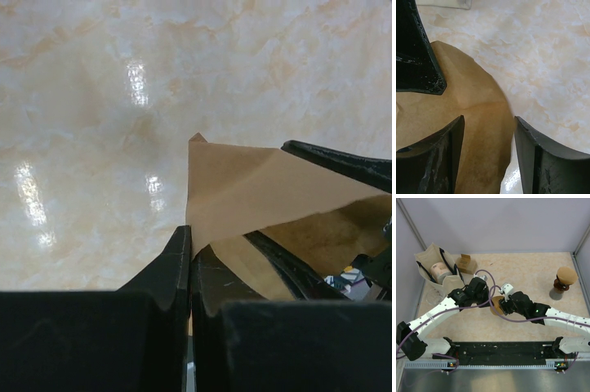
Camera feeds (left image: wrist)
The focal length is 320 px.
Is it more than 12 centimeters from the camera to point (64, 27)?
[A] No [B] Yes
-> [B]
